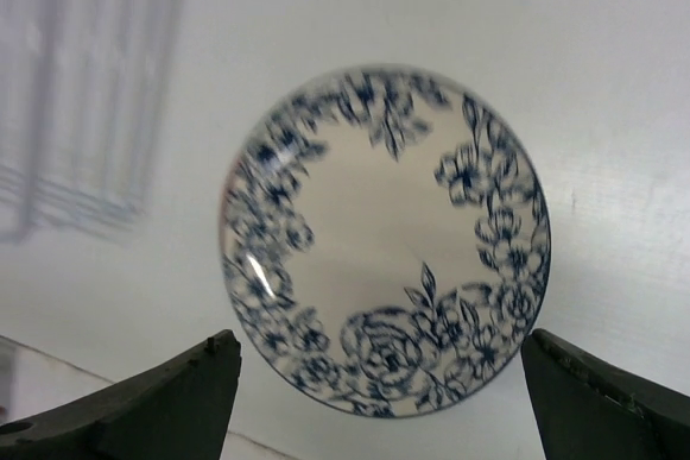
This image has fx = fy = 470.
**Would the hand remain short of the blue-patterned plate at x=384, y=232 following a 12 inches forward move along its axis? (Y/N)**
N

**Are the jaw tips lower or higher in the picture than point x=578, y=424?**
higher

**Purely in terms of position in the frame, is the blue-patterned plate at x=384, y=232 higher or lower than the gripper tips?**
higher

